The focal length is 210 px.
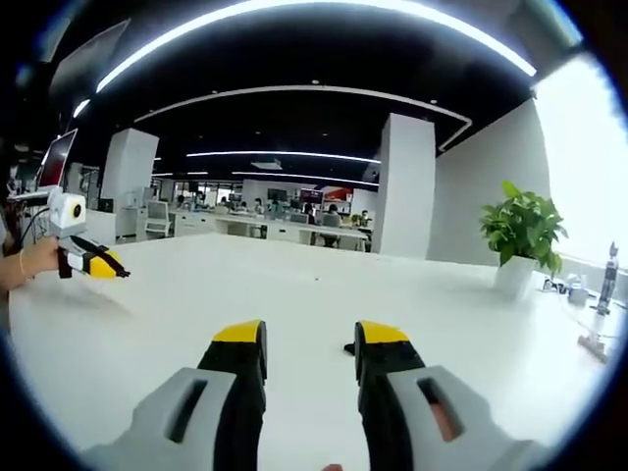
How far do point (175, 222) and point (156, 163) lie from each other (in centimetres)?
330.3

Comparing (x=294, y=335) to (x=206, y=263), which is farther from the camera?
(x=206, y=263)

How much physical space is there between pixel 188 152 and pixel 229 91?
2.779 metres

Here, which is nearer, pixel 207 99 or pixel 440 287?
pixel 440 287

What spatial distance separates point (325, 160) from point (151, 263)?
15.089ft

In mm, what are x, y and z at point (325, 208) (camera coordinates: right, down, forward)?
(265, -600, 4694)

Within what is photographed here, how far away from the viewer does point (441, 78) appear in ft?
5.209

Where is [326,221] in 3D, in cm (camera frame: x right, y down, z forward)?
(24.8, -26.7, 407.6)

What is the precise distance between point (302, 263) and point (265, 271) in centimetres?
17.8

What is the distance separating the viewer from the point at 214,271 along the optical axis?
0.486 meters

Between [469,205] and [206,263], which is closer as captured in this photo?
[206,263]

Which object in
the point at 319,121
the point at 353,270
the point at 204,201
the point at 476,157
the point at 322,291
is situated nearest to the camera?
the point at 322,291

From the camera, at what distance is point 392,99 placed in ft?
7.695

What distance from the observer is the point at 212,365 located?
0.064 metres

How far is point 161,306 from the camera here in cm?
25.7

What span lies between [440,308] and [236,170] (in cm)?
503.7

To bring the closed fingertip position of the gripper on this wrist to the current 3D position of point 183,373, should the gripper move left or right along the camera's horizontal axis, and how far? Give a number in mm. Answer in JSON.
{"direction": "left", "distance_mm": 61}

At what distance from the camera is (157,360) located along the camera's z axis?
15.0cm

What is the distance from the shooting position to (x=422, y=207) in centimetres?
299.2

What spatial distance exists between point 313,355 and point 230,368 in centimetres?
19.3

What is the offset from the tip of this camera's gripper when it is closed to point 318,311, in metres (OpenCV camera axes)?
(-0.003, 0.083, 0.228)

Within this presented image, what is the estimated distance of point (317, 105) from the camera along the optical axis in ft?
9.366

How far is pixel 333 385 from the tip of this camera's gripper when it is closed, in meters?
0.116

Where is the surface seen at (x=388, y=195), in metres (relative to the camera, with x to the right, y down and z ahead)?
(1.149, -0.603, 3.014)

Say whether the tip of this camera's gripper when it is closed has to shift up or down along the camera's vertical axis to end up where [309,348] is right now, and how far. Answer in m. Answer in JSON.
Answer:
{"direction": "down", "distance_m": 0.094}

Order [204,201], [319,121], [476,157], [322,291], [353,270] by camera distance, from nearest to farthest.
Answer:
[322,291], [353,270], [476,157], [319,121], [204,201]

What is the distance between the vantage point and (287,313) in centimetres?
33.4
